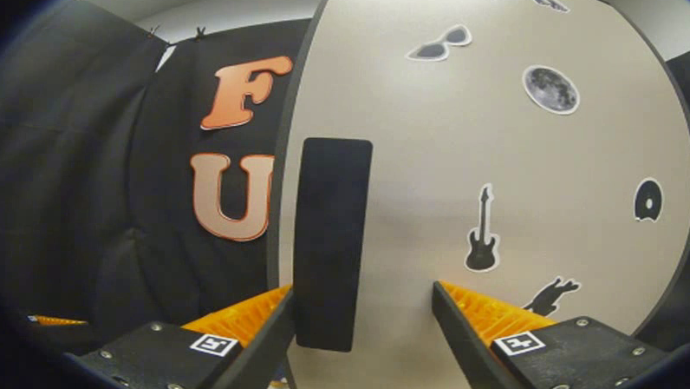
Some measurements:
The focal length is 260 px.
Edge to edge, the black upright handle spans 0.033 m.
